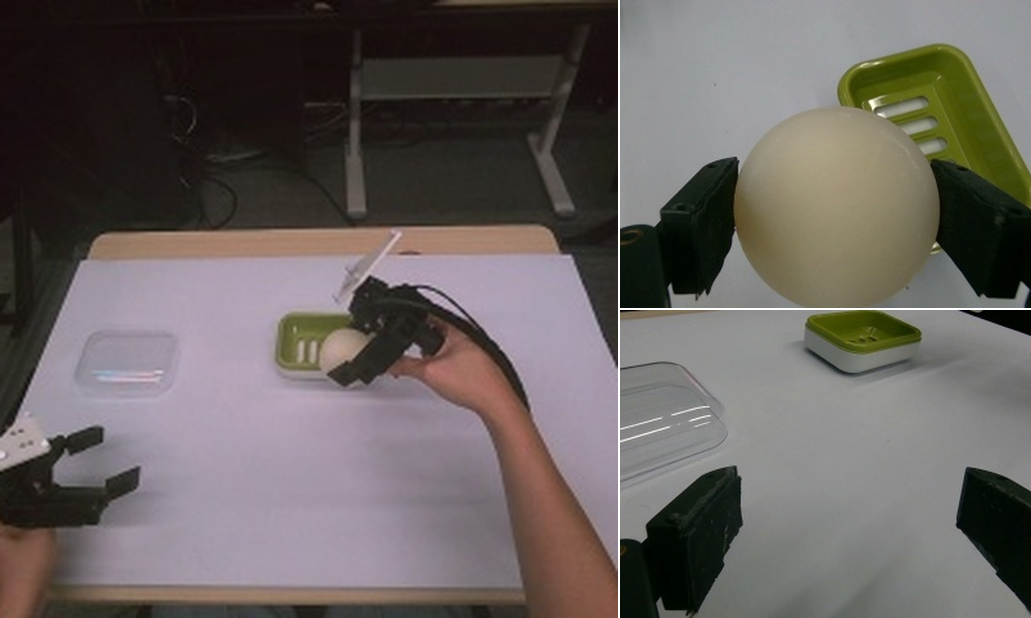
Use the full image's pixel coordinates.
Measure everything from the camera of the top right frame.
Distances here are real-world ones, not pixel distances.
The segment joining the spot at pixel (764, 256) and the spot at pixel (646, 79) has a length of 0.224 m.
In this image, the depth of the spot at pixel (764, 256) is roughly 0.081 m.
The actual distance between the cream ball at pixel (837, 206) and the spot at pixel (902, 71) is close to 0.157 m.
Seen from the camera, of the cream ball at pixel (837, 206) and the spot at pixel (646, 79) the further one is the spot at pixel (646, 79).
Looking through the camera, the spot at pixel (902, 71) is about 0.206 m away.
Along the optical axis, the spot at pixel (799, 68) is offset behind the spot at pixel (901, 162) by 0.152 m.
